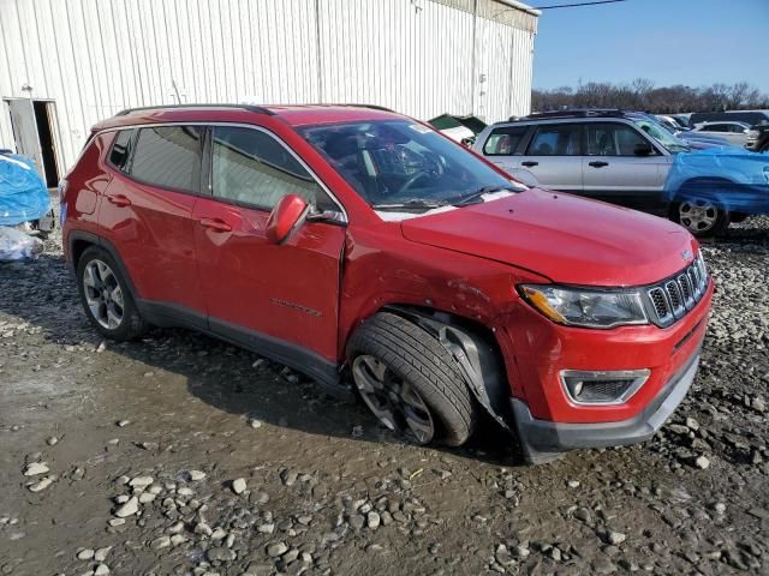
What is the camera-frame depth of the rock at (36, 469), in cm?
288.3
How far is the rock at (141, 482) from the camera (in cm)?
275.2
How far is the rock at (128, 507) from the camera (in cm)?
256.2
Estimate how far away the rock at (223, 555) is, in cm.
229.5
